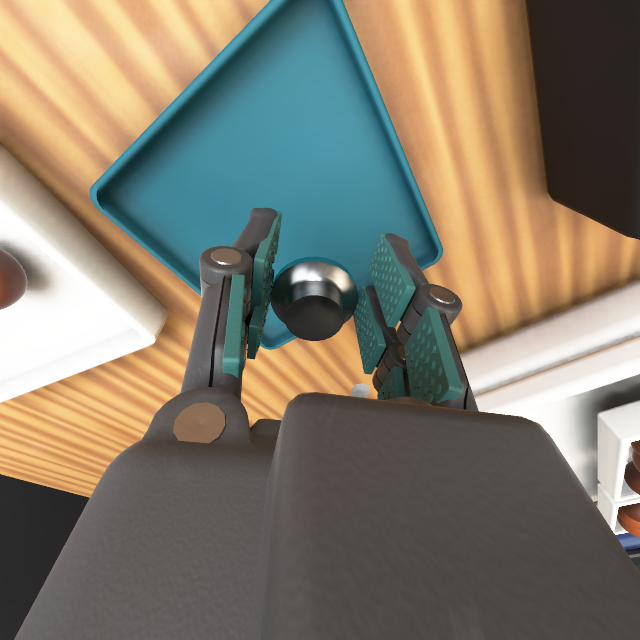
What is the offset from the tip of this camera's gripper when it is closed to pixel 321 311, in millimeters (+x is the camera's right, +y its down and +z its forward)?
(0, 11, 4)

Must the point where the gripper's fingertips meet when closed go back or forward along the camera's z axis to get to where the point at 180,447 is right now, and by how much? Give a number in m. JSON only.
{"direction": "back", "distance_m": 0.092}

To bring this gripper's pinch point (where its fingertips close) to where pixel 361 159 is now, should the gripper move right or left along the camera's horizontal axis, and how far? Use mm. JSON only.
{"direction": "right", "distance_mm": 24}

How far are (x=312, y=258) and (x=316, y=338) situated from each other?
4.1 centimetres

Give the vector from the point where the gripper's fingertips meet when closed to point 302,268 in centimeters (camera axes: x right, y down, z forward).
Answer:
(-1.0, -1.0, 0.8)

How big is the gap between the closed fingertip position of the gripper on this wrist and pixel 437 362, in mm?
71

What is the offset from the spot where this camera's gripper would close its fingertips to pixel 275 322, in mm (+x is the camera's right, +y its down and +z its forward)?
(-39, 18, 110)

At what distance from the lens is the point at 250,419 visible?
0.348 m

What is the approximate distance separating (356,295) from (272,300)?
45 millimetres

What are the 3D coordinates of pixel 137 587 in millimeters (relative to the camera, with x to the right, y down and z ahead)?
(-20, 29, 31)

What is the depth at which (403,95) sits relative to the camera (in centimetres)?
15.3

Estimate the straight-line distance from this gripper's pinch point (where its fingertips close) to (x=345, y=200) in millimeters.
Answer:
79

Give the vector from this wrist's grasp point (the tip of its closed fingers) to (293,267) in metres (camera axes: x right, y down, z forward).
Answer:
(-0.014, -0.011, 0.008)

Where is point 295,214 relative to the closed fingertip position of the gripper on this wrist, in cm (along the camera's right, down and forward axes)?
(-1.7, -5.3, 5.1)

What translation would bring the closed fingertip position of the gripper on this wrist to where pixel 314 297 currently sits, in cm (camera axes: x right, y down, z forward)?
(-0.3, 0.5, 0.0)

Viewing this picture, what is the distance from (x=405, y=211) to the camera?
0.623 feet

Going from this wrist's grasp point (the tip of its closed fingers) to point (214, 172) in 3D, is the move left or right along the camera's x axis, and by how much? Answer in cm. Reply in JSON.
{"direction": "left", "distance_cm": 6.3}

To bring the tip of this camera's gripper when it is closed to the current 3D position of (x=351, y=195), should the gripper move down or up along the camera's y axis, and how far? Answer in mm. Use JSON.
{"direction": "up", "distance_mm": 63}

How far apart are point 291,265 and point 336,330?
0.132ft

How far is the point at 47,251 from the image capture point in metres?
0.161
